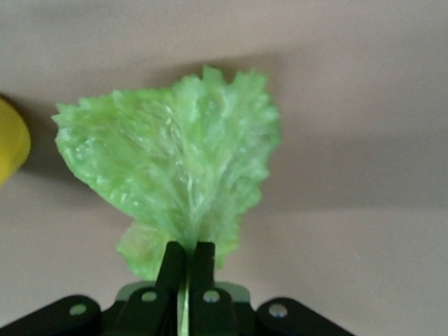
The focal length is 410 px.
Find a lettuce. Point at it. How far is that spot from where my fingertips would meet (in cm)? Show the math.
Where the fingertips would meet: pixel (192, 266), depth ≈ 16.4 cm
Lettuce: pixel (176, 154), depth ≈ 15.0 cm
Forward = object depth − fingertip depth = 15.0 − 16.4 = -1.4 cm
Right of the fingertips ≈ -0.5 cm
Down from the fingertips ≈ -4.7 cm
Total distance = √(forward² + right² + down²) = √((-1.4)² + (-0.5)² + (-4.7)²) = 4.9 cm
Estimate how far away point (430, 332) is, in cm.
23.1
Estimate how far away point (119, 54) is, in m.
0.178
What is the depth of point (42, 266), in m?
0.258
